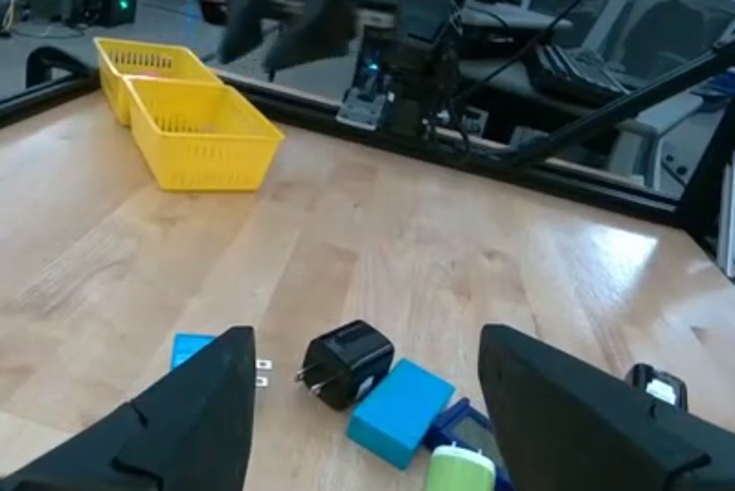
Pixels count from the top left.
Which direction, right or left, gets the black charger at (x=351, y=352) over to the green charger at (x=462, y=473)?

Right

Does the black charger at (x=351, y=352) span more than 3 centimetres in width? Answer yes or no.

Yes

With respect to the image's vertical axis, is the green charger at (x=462, y=473) displaced down or up from the black charger at (x=351, y=352)?

Down

